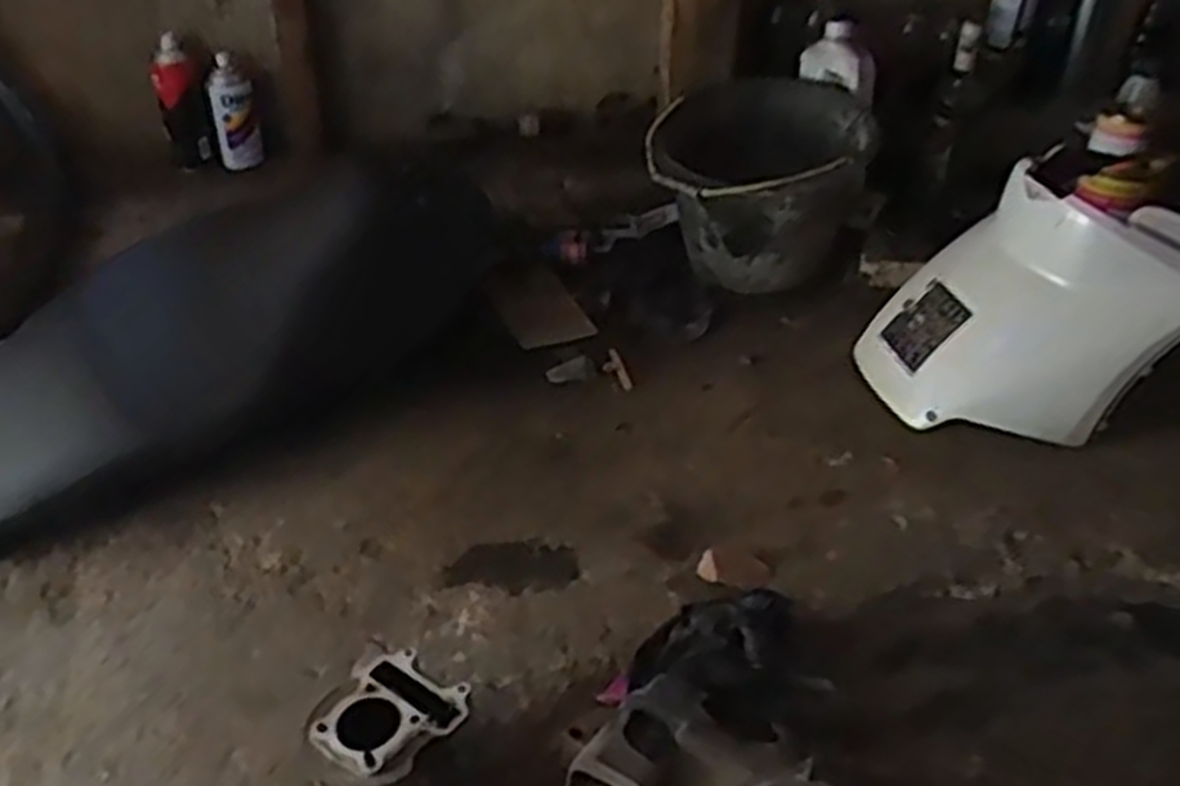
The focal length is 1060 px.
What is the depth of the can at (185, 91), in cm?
148.7
